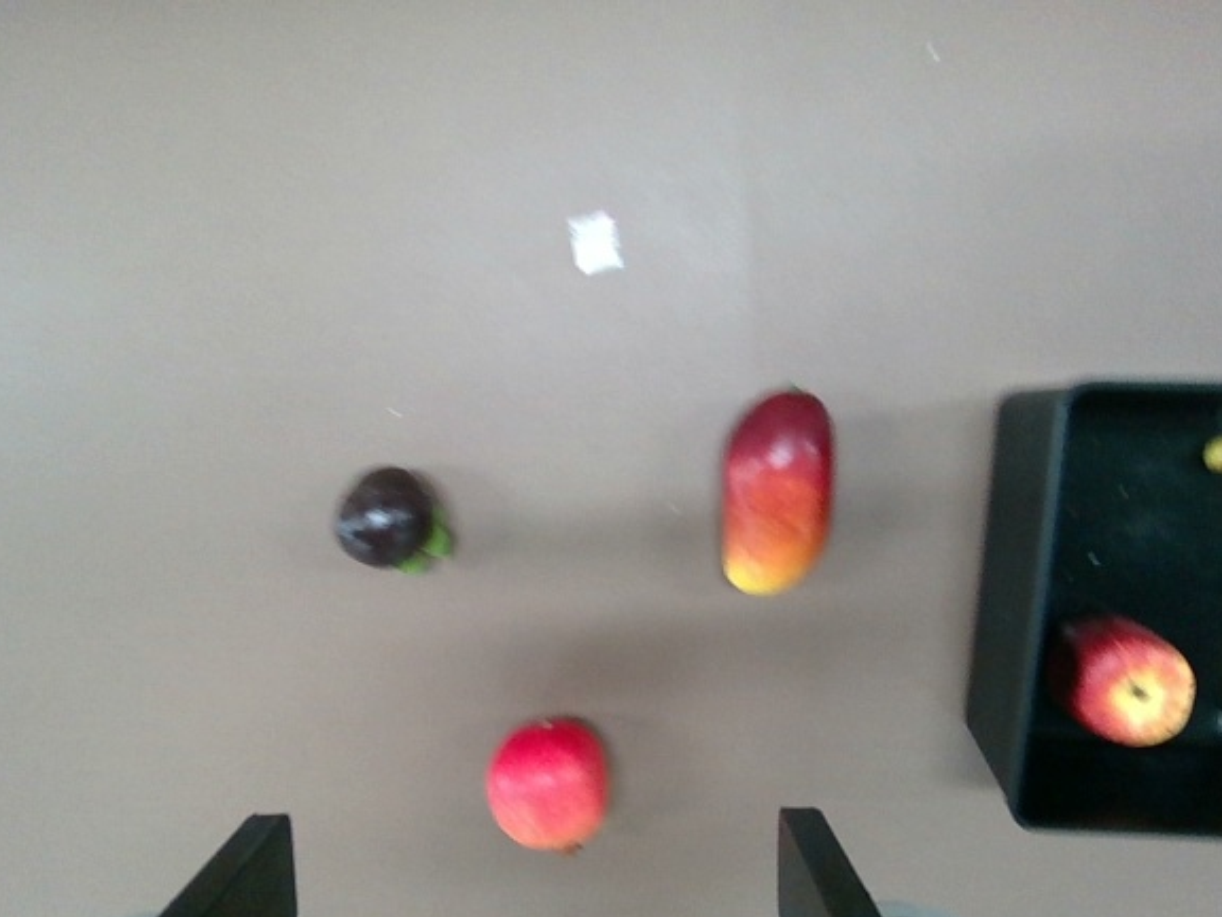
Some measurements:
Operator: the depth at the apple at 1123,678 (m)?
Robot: Roughly 0.455 metres from the viewpoint.
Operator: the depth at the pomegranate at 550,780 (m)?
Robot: Roughly 0.489 metres from the viewpoint.
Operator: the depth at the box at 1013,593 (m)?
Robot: Roughly 0.460 metres from the viewpoint.
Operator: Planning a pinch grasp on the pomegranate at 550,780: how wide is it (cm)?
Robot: About 7.9 centimetres across.
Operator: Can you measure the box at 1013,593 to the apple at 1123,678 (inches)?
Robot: Looks like 3.0 inches.
